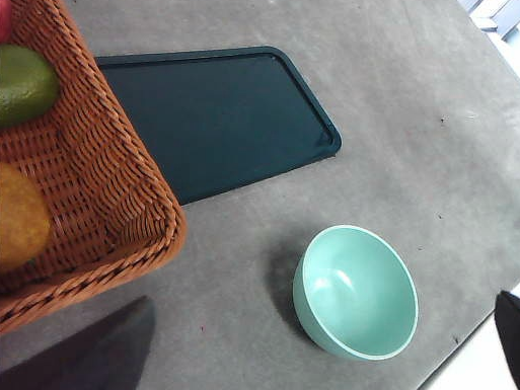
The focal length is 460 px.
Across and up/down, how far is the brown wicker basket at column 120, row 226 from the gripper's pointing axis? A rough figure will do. To line the gripper up with the brown wicker basket at column 120, row 226 in its own frame, it should move 15 centimetres left and 7 centimetres down.
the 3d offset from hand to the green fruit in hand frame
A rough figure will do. 21 centimetres left, 4 centimetres up and 22 centimetres forward to reach the green fruit.
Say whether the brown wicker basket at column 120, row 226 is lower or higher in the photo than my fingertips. In the photo, the brown wicker basket at column 120, row 226 appears higher than the fingertips.
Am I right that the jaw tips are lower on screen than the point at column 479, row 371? No.
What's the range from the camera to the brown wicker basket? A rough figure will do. Roughly 34 centimetres from the viewpoint.
